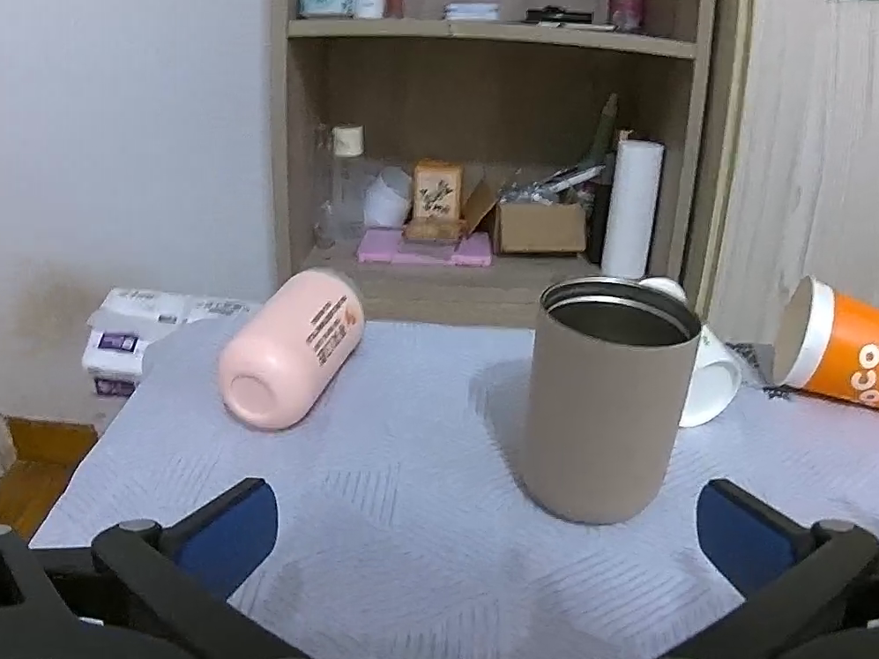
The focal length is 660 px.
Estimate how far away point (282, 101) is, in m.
0.682
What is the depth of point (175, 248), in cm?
111.6
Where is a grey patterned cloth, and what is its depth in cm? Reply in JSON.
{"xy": [410, 544], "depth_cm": 29.1}
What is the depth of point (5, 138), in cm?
98.8
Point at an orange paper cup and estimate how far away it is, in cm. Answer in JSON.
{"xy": [836, 346], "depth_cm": 39.5}
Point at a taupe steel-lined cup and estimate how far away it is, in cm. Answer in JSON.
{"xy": [577, 445], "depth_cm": 28.9}
